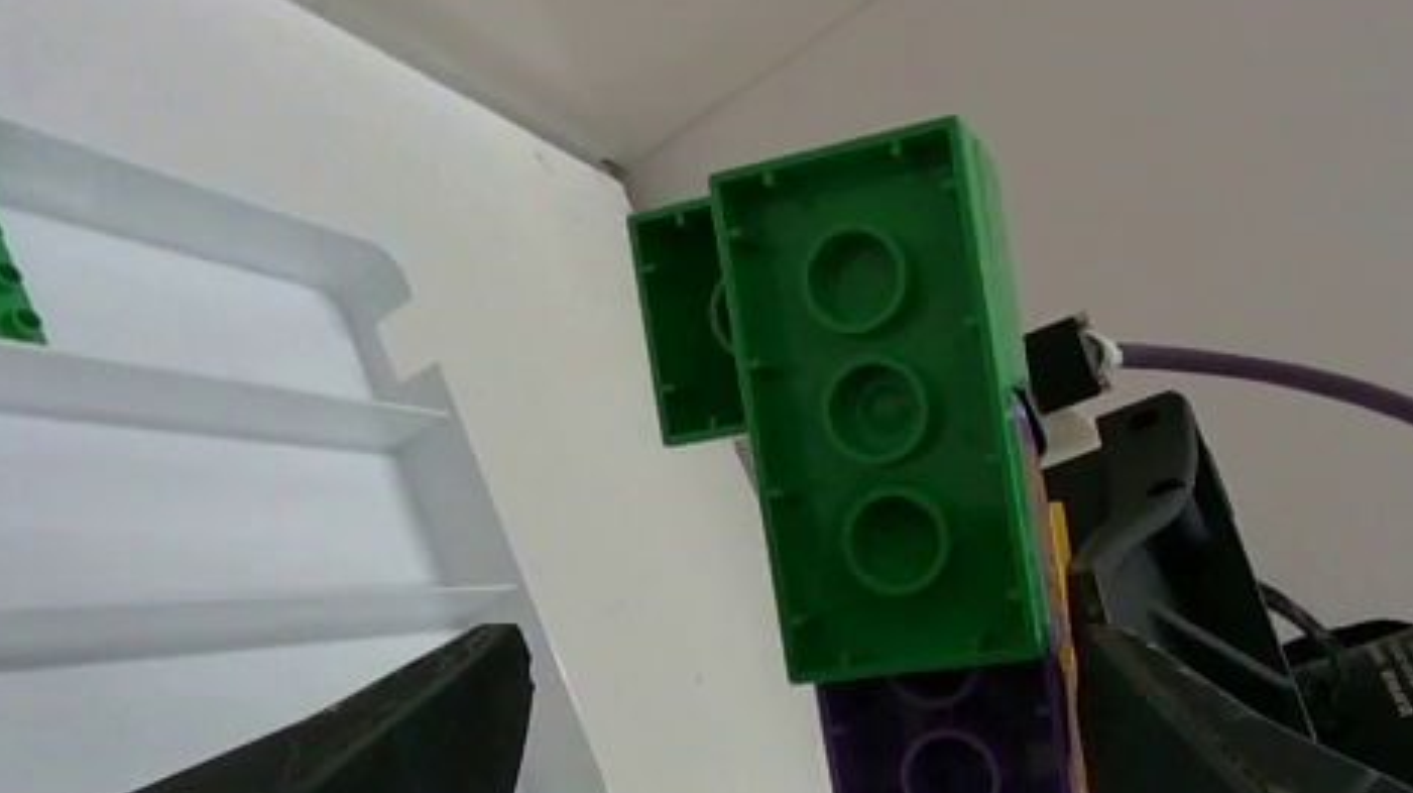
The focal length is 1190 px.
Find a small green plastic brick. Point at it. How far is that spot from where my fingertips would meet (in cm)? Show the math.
Where the fingertips would meet: pixel (815, 648), depth ≈ 14.9 cm
Small green plastic brick: pixel (679, 258), depth ≈ 16.3 cm
Ahead = object depth − fingertip depth = 16.3 − 14.9 = 1.4 cm
Right of the fingertips ≈ -1.9 cm
Down from the fingertips ≈ -5.2 cm
Total distance = √(ahead² + right² + down²) = √(1.4² + (-1.9)² + (-5.2)²) = 5.7 cm
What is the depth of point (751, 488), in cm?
83.0
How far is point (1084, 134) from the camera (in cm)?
80.3
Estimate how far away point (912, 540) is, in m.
0.149
